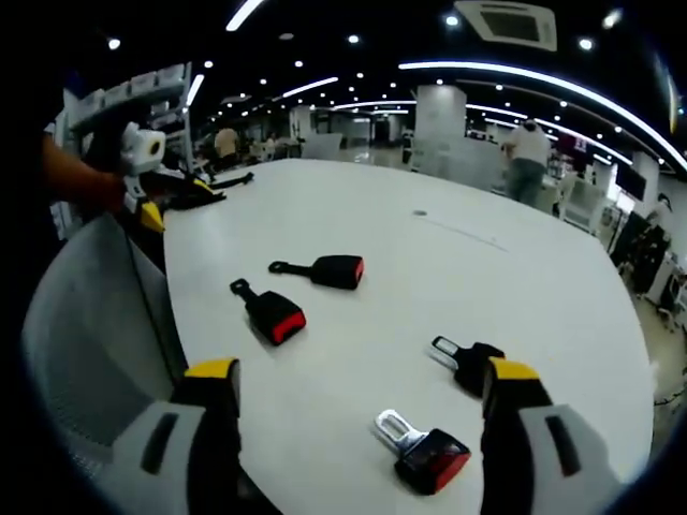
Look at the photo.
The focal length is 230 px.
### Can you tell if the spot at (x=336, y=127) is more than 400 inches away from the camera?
no

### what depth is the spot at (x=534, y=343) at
21.8 centimetres

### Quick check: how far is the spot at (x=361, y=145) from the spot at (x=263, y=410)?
662.4 centimetres

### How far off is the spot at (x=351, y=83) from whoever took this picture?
475.0 centimetres

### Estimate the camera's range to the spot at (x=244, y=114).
487.8 centimetres

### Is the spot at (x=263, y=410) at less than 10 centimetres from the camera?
no

